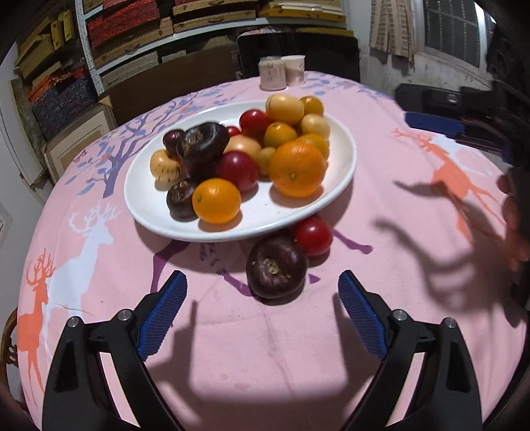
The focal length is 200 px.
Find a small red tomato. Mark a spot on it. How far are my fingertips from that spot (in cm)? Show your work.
Where the fingertips would meet: pixel (261, 271), depth: about 13.1 cm
Small red tomato: pixel (236, 166), depth: about 16.5 cm
Ahead = object depth - fingertip depth = 16.5 - 13.1 = 3.4 cm
Right of the fingertips: about -2.1 cm
Down from the fingertips: about -7.8 cm
Straight-line distance = sqrt(ahead^2 + right^2 + down^2) = sqrt(3.4^2 + (-2.1)^2 + (-7.8)^2) = 8.8 cm
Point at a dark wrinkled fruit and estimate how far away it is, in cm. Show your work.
Position in the image: (277, 264)
Opposite edges: (271, 236), (281, 297)
Span in the image = sqrt((281 - 271)^2 + (297 - 236)^2) = 62 px
True span: about 3.9 cm
Depth = focal length * true span / span in the image = 200 * 3.9 / 62 = 12.6 cm
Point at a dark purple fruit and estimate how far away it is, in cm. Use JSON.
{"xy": [172, 138], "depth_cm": 18.2}
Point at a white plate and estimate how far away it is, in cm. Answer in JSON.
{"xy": [267, 211], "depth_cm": 16.9}
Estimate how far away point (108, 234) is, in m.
0.184
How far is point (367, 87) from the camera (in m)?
0.399
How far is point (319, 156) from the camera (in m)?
0.152
